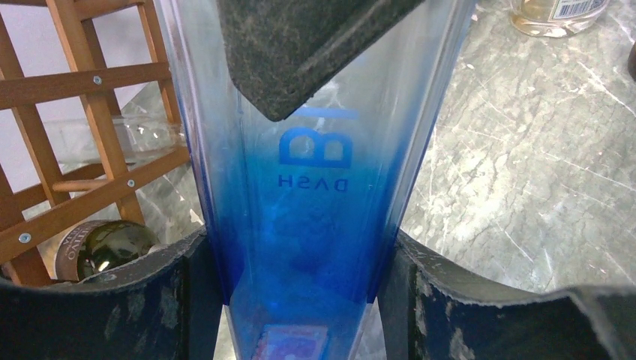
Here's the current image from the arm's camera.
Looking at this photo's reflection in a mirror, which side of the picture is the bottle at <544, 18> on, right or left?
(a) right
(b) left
b
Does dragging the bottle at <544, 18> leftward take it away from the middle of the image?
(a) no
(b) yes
a
